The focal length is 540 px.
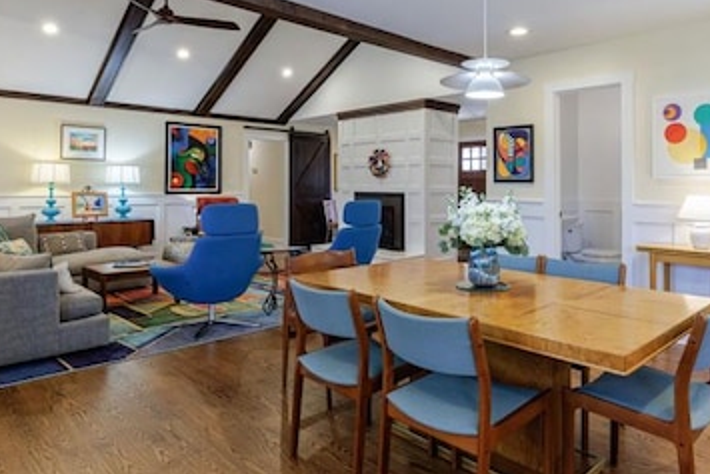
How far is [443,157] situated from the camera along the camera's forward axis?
7.15m

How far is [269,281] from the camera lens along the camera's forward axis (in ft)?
22.2

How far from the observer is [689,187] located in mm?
3861

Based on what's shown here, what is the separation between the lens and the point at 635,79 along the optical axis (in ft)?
13.4

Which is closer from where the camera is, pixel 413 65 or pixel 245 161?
pixel 413 65

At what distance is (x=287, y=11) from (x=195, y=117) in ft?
17.1

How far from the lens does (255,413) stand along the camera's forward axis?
10.2ft

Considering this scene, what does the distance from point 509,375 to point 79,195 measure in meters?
7.07

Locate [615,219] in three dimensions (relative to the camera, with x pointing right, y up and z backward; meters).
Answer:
(3.20, 0.23, -6.26)

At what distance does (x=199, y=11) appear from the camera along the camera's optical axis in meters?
6.37

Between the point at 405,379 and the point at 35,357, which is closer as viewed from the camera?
the point at 405,379

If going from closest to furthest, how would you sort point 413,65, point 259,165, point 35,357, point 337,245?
point 35,357 < point 337,245 < point 413,65 < point 259,165

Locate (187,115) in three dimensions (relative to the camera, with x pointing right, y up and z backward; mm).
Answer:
(-2513, 1919, -8568)

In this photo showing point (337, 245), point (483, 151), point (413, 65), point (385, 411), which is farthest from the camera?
point (483, 151)

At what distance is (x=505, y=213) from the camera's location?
238 cm

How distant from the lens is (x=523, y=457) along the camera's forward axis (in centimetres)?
224

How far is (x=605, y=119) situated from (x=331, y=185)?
510 centimetres

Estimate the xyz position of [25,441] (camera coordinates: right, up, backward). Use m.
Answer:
(-1.53, -0.94, -2.90)

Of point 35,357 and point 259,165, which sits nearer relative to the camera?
point 35,357

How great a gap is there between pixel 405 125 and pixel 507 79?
4389mm

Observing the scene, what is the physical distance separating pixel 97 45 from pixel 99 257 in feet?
8.63

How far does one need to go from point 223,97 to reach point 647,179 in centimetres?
632

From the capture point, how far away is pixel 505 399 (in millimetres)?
1951
